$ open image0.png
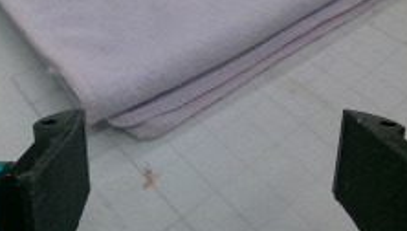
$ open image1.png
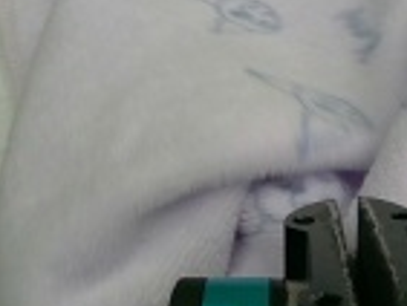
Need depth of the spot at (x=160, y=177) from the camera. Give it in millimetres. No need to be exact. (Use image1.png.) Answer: approximately 131 mm
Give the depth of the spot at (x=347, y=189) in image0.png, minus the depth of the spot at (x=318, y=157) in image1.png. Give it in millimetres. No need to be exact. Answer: -36 mm
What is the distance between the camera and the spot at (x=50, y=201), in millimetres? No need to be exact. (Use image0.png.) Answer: approximately 75 mm
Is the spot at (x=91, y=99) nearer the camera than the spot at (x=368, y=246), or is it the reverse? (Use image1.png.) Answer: the spot at (x=368, y=246)
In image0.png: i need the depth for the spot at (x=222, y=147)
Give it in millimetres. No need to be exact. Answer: approximately 187 mm
